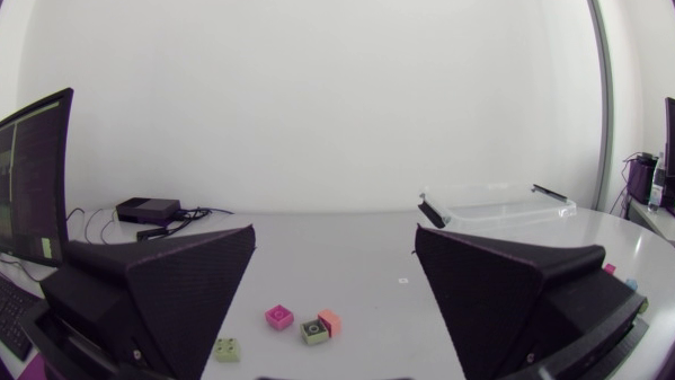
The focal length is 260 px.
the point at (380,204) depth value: 84 centimeters
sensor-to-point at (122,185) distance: 79 centimeters
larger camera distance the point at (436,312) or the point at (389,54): the point at (389,54)
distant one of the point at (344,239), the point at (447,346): the point at (344,239)
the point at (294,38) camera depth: 68 centimeters
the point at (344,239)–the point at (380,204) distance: 23 centimeters
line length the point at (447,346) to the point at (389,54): 77 centimeters
